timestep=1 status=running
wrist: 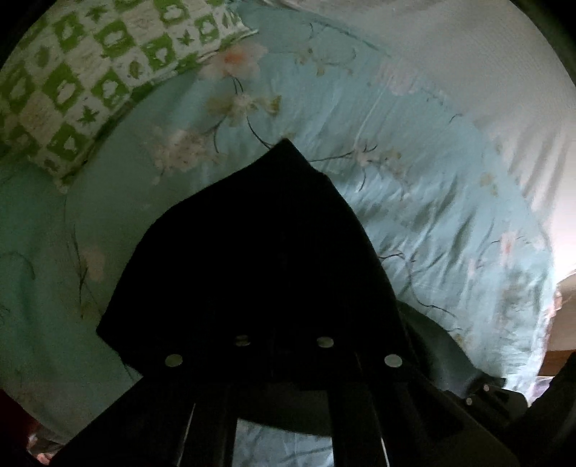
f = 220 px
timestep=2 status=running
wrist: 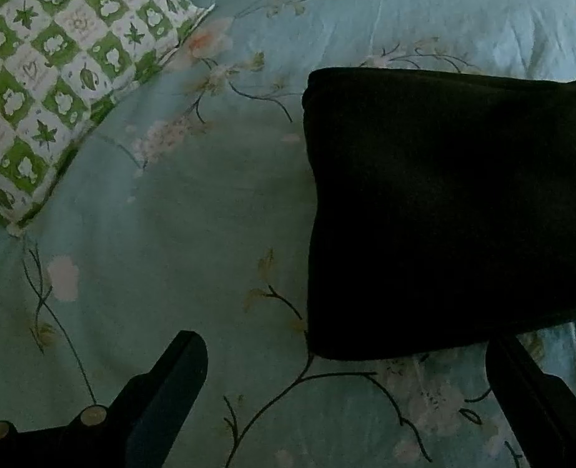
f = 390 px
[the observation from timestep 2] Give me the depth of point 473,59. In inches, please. approx. 11.0in
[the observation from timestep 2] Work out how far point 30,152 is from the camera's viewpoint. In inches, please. approx. 11.6in
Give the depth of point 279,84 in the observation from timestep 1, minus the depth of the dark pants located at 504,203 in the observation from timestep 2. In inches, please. 2.4in
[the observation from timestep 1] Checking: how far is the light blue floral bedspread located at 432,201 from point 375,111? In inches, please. approx. 5.7in
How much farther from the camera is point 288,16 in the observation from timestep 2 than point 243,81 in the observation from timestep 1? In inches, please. 6.2in
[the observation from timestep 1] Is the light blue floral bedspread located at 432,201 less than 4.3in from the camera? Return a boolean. false
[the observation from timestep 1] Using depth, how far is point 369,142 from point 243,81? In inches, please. approx. 6.9in
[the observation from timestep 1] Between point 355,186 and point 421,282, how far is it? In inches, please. approx. 5.6in
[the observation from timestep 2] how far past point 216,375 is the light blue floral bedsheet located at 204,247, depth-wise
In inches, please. approx. 1.9in
